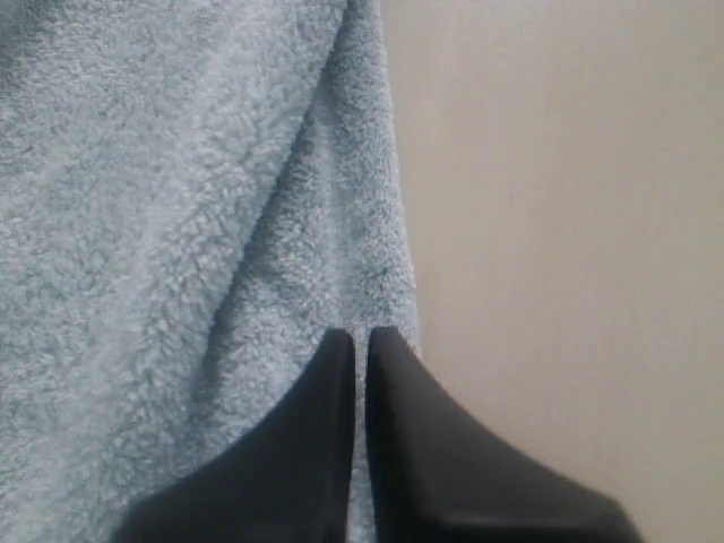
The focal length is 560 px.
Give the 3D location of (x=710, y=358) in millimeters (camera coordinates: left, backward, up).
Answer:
(-95, -152, -30)

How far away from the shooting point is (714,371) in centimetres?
15.2

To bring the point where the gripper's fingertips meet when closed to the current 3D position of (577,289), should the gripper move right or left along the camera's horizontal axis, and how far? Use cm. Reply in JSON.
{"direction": "right", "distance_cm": 5.9}

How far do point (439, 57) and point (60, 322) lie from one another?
0.136 metres

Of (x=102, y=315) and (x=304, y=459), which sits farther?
(x=102, y=315)

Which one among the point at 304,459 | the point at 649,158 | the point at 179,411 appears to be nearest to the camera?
the point at 304,459

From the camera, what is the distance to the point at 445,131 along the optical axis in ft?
0.557

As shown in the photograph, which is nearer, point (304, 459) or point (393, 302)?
point (304, 459)

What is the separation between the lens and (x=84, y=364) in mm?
147

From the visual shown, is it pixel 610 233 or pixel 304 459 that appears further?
pixel 610 233

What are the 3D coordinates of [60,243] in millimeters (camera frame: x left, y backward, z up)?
(84, -158, 1)

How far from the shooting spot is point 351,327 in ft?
0.490

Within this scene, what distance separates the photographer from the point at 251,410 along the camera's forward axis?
0.464 ft

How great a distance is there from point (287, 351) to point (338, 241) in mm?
33

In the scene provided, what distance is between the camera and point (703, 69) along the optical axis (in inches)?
7.17

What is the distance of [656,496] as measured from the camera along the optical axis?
14.2cm

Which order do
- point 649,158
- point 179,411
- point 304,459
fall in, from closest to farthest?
point 304,459
point 179,411
point 649,158

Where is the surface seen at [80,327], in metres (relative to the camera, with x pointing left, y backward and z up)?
(0.075, -0.151, -0.022)

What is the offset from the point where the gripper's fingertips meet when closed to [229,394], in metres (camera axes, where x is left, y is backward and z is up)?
(0.035, -0.023, -0.006)

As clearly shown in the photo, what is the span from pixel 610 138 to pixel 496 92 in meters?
0.037

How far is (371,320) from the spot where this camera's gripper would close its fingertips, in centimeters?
3.1

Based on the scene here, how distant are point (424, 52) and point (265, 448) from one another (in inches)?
5.59

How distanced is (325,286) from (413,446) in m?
0.084

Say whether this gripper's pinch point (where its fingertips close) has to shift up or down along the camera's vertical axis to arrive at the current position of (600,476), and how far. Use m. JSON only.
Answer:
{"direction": "down", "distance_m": 0.027}

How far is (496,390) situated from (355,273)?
4.8cm

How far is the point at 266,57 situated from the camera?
15.2cm

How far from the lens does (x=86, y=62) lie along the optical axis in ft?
0.568
